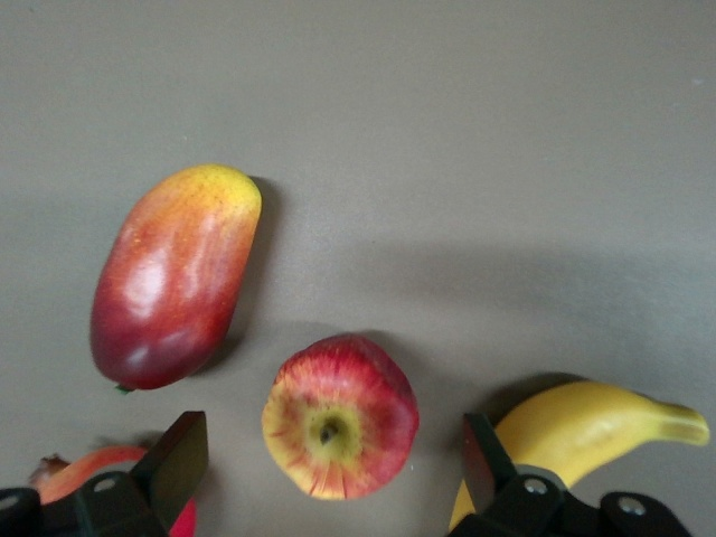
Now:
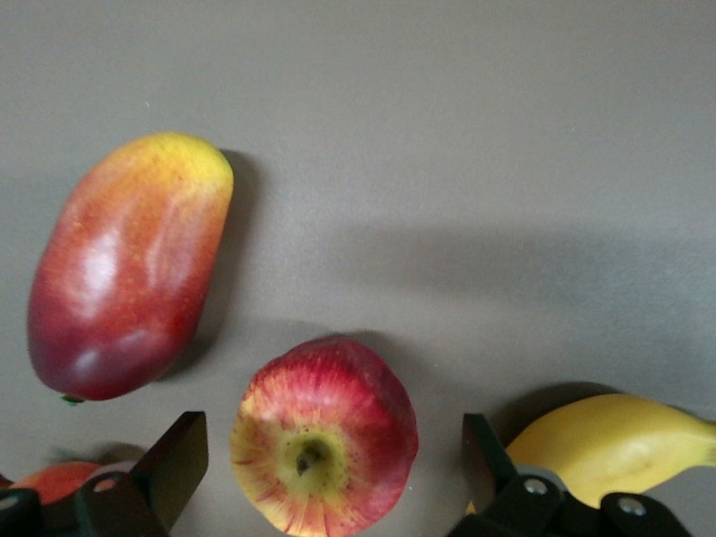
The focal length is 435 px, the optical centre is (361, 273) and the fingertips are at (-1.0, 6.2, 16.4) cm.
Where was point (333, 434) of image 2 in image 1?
[350, 410]
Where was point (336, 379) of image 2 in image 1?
[351, 366]
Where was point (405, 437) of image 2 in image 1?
[408, 414]
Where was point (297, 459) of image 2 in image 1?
[320, 431]
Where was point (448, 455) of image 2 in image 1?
[444, 438]
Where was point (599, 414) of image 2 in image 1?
[571, 398]
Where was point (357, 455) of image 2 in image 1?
[369, 427]
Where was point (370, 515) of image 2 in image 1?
[380, 476]
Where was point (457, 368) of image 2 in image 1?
[451, 361]
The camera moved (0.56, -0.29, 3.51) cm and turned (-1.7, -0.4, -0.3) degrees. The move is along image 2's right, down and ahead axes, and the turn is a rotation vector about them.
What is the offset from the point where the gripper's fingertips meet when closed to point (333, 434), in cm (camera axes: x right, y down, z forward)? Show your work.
Match in image 1: (350, 410)
Lens distortion: small
With the camera's turn undone = (350, 410) rotated by (1.7, 0.4, 0.3) degrees = (352, 396)
Disparity in y = 396 - 434 = -38 px
Pixels from centre = 396 - 273 = 123 px
Depth = (focal length * move down - pixels from centre * move ahead) / disparity = (435 * (-0.29) - 123 * 3.51) / (-38) = (-126.15 - 431.73) / (-38) = -557.88 / (-38) = 14.7 cm
Right of the camera = (x - centre x) * depth / focal length = (333 - 361) * 14.7 / 435 = -0.9 cm
Down from the camera = (y - centre y) * depth / focal length = (434 - 273) * 14.7 / 435 = 5.4 cm
Offset = (right, down, depth) - fingertips = (-0.9, 5.4, 14.7) - (-1.0, 6.2, 16.4) = (0.1, -0.8, -1.7) cm
Would the fingertips close on that exact spot? yes
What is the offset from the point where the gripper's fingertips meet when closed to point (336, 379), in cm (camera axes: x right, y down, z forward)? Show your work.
Match in image 1: (351, 366)
Lens distortion: small
With the camera's turn undone = (351, 366) rotated by (1.7, 0.4, 0.3) degrees = (354, 353)
Disparity in y = 353 - 379 = -26 px
Pixels from centre = 353 - 273 = 80 px
Depth = (focal length * move down - pixels from centre * move ahead) / disparity = (435 * (-0.29) - 80 * 3.51) / (-26) = (-126.15 - 280.8) / (-26) = -406.95 / (-26) = 15.7 cm
Right of the camera = (x - centre x) * depth / focal length = (336 - 361) * 15.7 / 435 = -0.9 cm
Down from the camera = (y - centre y) * depth / focal length = (379 - 273) * 15.7 / 435 = 3.8 cm
Offset = (right, down, depth) - fingertips = (-0.9, 3.8, 15.7) - (-1.0, 6.2, 16.4) = (0.1, -2.4, -0.7) cm
Would the fingertips close on that exact spot? no
